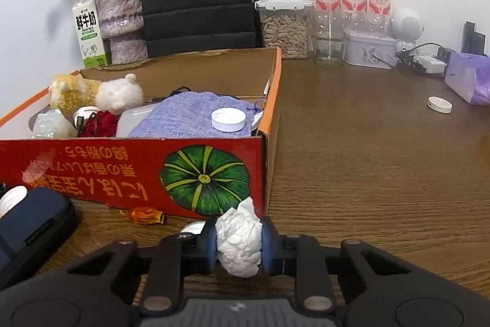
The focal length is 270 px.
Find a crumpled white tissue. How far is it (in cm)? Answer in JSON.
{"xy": [240, 241], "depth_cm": 11.8}
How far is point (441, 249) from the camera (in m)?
0.148
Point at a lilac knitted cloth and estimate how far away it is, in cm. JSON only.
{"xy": [194, 113], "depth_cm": 25.4}
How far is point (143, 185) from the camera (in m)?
0.185
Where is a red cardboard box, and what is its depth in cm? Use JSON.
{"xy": [121, 164], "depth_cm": 17.7}
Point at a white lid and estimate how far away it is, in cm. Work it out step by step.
Location: (228, 120)
Endpoints: (211, 120), (246, 120)
Apparent size = 246 - 211 = 35 px
Real size ≈ 3.1 cm
Distance from the camera = focal length × real size / apparent size = 270 × 3.1 / 35 = 23.9 cm
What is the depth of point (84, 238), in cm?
18.7
